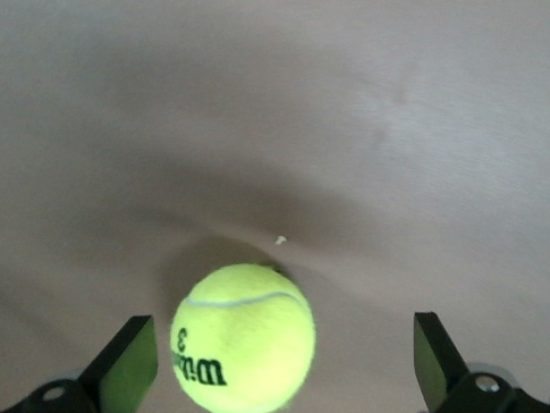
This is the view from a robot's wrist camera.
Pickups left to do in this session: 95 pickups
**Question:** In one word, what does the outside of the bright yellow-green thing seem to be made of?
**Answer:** Felt

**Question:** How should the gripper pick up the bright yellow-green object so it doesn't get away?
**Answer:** Squeeze gently from both sides

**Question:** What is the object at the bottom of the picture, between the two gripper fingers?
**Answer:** A tennis ball

**Question:** Determine the displacement, expressed in the gripper frame, that brings the fingertips to the ball near (245,340). Measure in meters. Use signs: + is right and down and forward.
**Answer:** [-0.018, 0.014, 0.015]

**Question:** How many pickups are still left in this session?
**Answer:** There are 95 pickups left in this session.

